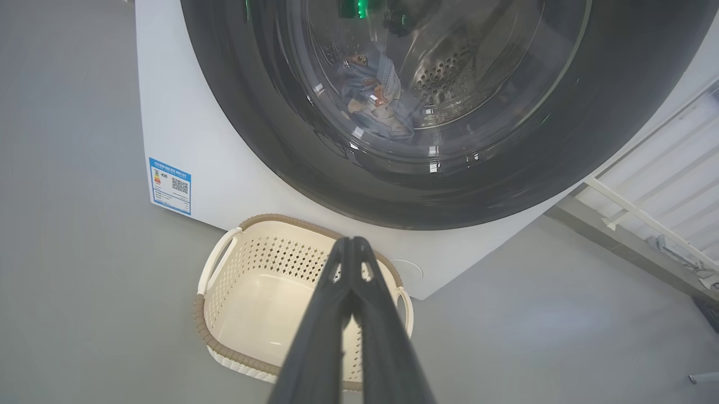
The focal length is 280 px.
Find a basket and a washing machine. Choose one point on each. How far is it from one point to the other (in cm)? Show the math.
Basket: pixel (268, 257), depth ≈ 48.3 cm
Washing machine: pixel (400, 121), depth ≈ 39.8 cm
Difference across the image ≈ 30.8 cm
Depth difference = 48.3 - 39.8 = 8.5 cm
Straight-line distance = √(difference across the image² + depth difference²) = √(30.8² + 8.5²) = 32.0 cm
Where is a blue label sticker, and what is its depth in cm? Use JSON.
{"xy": [171, 181], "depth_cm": 43.1}
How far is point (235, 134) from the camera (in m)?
0.361
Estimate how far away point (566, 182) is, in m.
0.308
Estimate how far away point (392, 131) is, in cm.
39.4
